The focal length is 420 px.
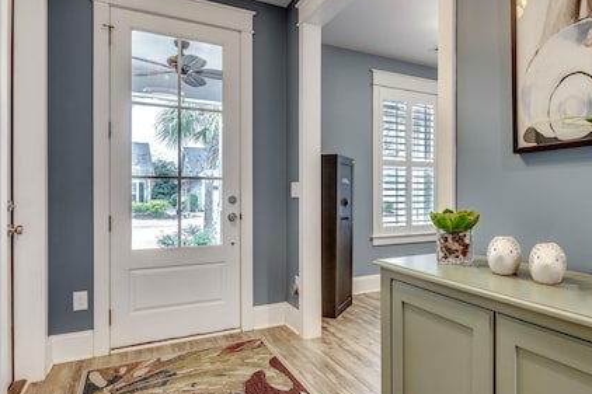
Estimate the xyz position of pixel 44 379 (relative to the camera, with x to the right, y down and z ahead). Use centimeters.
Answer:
(-142, 104, 271)

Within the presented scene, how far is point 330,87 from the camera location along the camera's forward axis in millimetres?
4282

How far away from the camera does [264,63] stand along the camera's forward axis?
133 inches

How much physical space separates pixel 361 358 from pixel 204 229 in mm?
1453

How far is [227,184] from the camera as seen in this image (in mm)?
3277

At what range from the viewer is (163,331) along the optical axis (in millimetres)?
3187

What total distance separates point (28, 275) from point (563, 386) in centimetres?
276

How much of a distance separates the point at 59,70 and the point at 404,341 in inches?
107

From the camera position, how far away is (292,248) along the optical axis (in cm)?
341

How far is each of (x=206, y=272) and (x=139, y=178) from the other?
83cm

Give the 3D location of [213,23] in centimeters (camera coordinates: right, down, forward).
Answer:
(-60, -132, 320)

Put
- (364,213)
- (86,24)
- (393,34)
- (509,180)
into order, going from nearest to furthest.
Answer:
1. (509,180)
2. (86,24)
3. (393,34)
4. (364,213)

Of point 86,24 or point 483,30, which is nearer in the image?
point 483,30

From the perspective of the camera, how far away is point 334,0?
2.71m

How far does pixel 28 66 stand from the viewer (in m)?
2.65

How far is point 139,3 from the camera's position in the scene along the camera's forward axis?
3.02 metres

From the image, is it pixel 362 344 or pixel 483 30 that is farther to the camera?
pixel 362 344

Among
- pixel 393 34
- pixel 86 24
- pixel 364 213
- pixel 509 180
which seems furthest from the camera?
pixel 364 213

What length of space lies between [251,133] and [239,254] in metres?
0.94

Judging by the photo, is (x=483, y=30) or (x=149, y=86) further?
(x=149, y=86)

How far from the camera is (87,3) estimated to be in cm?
292

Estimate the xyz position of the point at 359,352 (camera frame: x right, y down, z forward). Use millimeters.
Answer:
(449, 1053, 2865)

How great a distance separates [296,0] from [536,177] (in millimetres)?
2574
